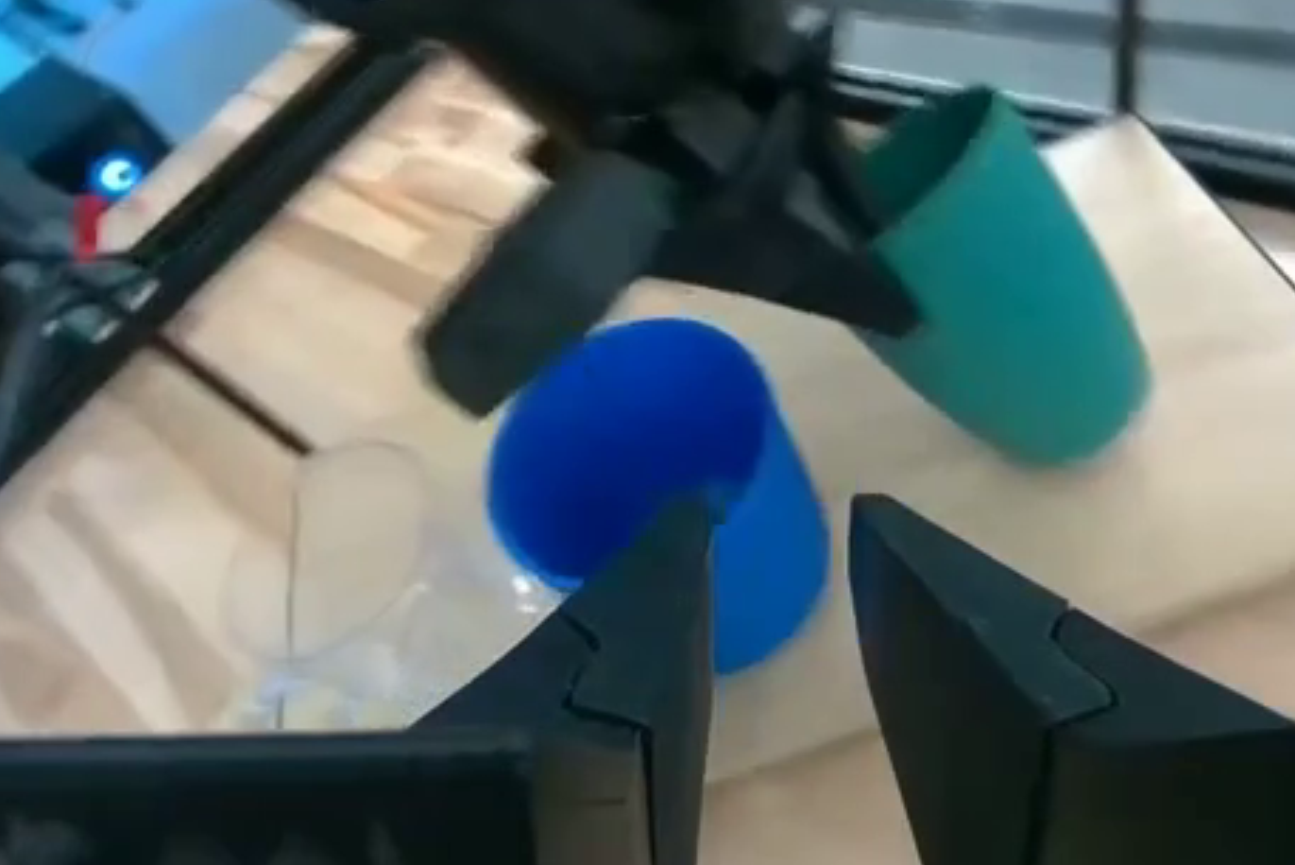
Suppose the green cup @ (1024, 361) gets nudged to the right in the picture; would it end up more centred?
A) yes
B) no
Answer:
B
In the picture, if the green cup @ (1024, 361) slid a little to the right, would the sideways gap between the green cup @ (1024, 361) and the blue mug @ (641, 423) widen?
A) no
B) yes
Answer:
B
